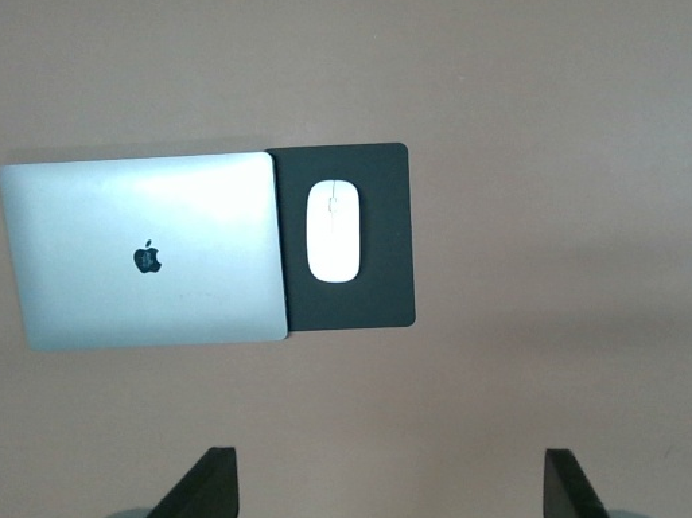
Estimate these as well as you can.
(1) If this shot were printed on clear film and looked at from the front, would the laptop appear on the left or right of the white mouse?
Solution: left
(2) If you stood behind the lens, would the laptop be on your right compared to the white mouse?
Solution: no
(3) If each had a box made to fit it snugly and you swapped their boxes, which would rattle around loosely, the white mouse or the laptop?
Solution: the white mouse
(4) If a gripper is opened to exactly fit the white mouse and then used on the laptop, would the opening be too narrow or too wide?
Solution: too narrow
